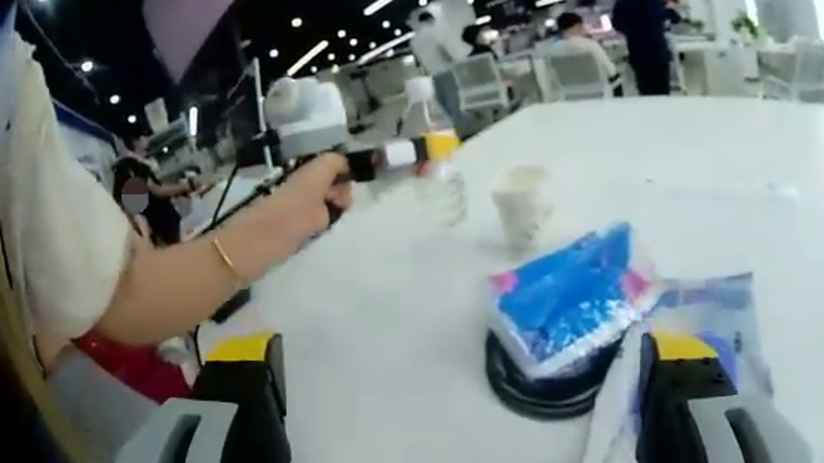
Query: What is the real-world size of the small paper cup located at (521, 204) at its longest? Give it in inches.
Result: about 3.8 inches
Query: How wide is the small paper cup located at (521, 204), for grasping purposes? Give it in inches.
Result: about 2.2 inches
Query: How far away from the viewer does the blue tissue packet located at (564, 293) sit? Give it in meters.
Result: about 0.213 meters
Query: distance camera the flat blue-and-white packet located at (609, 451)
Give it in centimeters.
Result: about 12.2 centimeters
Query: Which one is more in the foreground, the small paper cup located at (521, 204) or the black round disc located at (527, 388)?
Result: the black round disc
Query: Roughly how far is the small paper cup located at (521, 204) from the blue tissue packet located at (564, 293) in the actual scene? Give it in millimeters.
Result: about 128 millimeters
